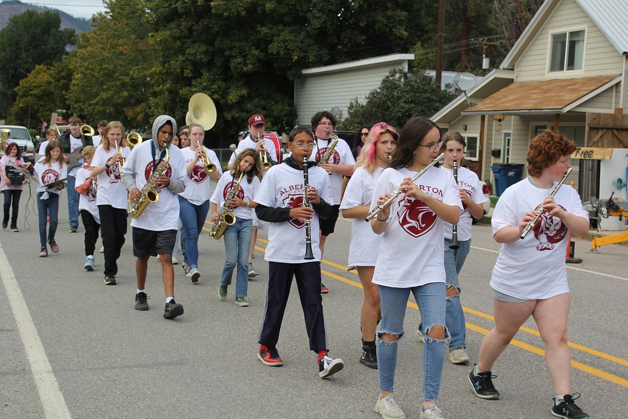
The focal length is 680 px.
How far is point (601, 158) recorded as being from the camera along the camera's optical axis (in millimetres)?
15883

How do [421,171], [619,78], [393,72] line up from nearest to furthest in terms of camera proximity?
[421,171] → [619,78] → [393,72]

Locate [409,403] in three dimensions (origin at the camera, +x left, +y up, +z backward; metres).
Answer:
(-0.66, -1.33, -4.72)

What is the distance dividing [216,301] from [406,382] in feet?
10.6

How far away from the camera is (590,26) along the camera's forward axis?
67.4ft

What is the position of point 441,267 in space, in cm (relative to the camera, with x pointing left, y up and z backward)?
(-81, -37, -435)

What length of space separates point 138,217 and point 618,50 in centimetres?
1617

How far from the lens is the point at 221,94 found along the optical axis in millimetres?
34781

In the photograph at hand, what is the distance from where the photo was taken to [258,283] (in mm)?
8922

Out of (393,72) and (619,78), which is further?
(393,72)

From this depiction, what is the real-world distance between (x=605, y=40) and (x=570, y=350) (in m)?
16.4

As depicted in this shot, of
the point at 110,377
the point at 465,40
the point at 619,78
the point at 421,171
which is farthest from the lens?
the point at 465,40

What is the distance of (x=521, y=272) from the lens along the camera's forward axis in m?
4.52

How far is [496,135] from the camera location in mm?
24859

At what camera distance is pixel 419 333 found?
20.7ft

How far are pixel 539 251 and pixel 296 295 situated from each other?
4.15 meters

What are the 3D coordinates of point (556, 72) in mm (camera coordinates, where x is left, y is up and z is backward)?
(-7717, 4357, -21750)

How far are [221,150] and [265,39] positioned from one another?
6093 mm

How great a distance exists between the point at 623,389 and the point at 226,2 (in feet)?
100

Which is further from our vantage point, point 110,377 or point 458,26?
point 458,26

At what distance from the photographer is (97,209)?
31.7 ft

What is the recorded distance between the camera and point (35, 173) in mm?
12430
